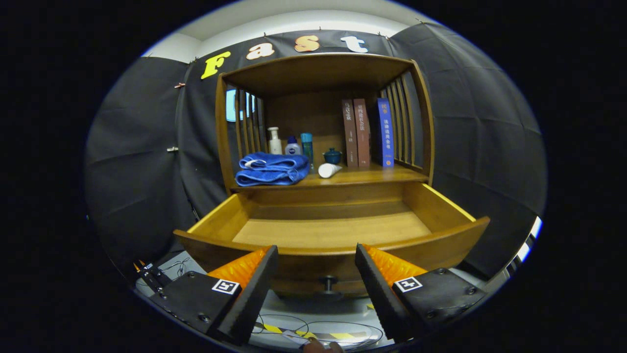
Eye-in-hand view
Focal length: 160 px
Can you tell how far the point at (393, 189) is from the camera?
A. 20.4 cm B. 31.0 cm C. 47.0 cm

C. 47.0 cm

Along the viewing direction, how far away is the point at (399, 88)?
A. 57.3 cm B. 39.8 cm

B. 39.8 cm

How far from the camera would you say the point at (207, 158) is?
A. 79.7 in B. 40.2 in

B. 40.2 in

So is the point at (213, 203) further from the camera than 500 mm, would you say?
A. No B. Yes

B. Yes

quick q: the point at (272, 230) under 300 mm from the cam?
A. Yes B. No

B. No

